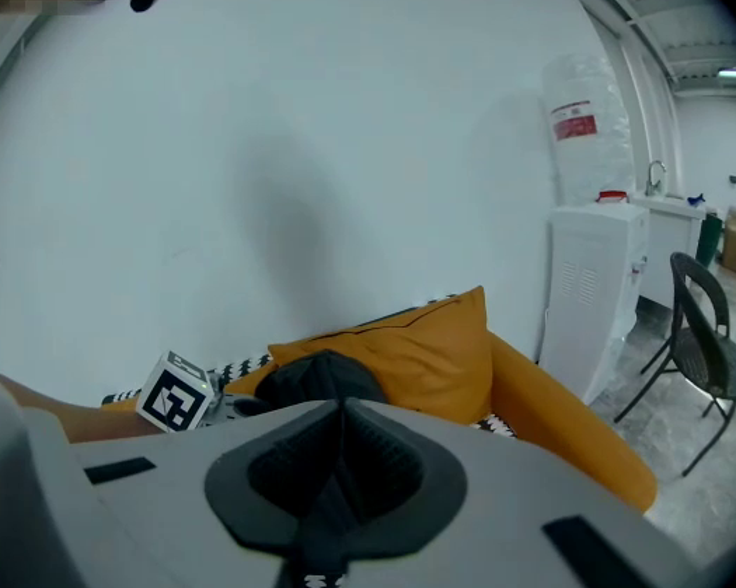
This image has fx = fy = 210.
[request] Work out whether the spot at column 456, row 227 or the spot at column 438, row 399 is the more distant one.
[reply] spot at column 456, row 227
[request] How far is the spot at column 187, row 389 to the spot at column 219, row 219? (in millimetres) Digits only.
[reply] 489
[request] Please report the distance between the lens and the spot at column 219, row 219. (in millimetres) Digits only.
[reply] 469
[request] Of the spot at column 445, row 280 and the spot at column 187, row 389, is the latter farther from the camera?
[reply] No
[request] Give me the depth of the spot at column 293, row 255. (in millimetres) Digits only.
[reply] 546
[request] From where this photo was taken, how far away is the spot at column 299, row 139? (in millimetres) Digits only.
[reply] 451
